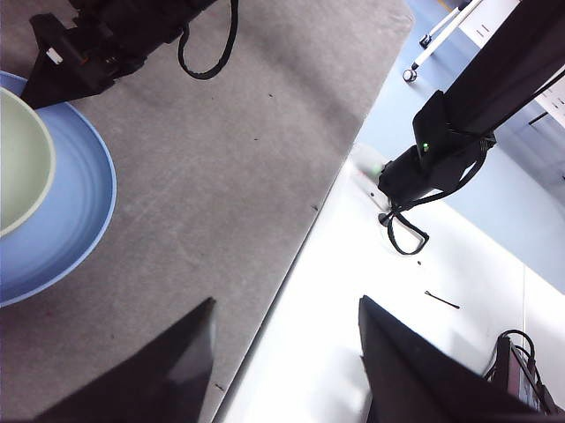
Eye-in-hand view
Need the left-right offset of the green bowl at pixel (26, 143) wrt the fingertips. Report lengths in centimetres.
Roughly 19.8 centimetres to the left.
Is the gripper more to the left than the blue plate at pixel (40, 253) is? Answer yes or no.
no
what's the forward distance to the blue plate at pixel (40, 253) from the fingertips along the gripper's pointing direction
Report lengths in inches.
Roughly 6.5 inches ahead of the tips.
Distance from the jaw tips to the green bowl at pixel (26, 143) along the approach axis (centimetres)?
19.6 centimetres in the pointing direction.
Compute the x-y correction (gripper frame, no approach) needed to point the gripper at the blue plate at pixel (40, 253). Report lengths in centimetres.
Move 18.7 centimetres to the left and 6.3 centimetres down.
